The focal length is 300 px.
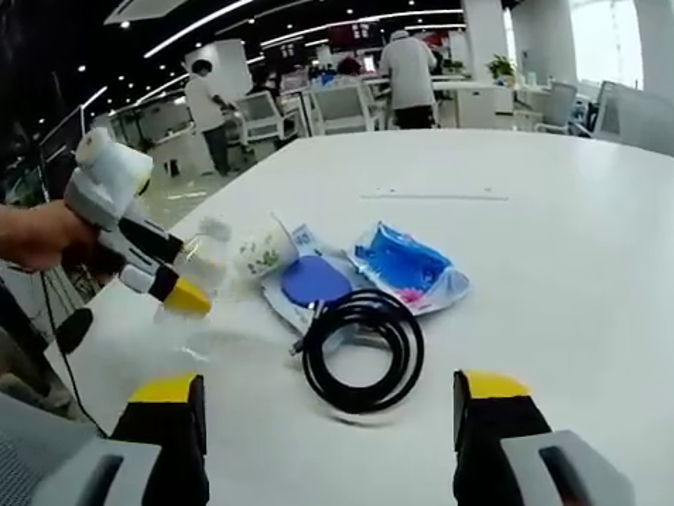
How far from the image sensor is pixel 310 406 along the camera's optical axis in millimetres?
244

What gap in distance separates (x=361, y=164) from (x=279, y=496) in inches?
29.20

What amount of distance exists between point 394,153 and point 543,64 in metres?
4.801

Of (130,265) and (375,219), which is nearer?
(130,265)

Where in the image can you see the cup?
[264, 250]

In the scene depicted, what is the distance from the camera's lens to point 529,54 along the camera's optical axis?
3440 mm

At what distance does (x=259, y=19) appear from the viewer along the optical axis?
14.460 feet

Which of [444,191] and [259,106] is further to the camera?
[259,106]

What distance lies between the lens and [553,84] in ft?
5.648

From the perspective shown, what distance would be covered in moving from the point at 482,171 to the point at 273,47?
3.576 meters

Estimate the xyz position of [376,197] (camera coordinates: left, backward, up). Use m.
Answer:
(-0.079, -0.587, 0.111)

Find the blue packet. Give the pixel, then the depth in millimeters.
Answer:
[400, 263], 355 millimeters

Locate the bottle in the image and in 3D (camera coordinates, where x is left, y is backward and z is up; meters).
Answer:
(201, 262), at (0.142, -0.291, -0.010)

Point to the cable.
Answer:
[362, 348]

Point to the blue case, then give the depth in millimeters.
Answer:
[318, 280], 377 millimeters

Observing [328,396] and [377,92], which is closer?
[328,396]

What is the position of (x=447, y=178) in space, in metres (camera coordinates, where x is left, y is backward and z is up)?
(-0.242, -0.611, 0.162)

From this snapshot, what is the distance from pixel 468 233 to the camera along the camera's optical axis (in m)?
0.424

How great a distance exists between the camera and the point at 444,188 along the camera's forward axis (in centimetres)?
57.0

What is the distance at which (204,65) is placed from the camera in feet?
9.735

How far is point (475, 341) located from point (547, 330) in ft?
0.281

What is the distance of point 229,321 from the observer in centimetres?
35.6
